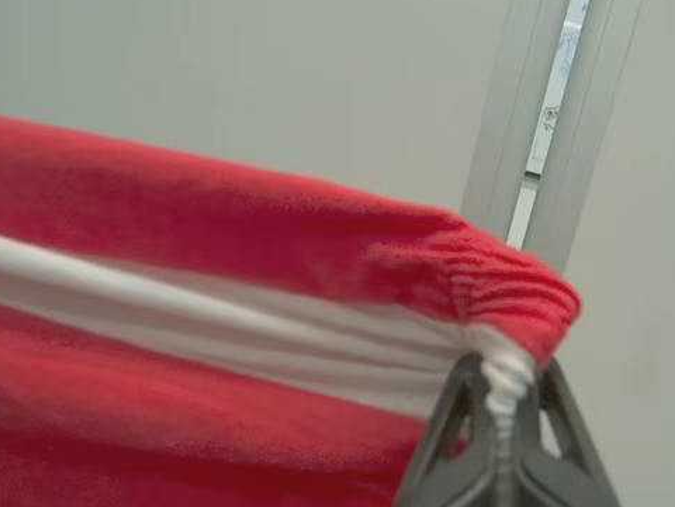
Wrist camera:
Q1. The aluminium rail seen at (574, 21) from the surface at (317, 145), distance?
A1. 8.0 inches

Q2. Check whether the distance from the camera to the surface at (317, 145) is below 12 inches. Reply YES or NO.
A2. NO

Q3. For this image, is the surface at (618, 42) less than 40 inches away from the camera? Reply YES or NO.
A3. YES

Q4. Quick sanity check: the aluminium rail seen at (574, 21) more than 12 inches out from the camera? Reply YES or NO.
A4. YES

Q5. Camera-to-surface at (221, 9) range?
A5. 21.7 inches

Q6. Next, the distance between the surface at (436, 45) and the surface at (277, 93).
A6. 4.8 inches

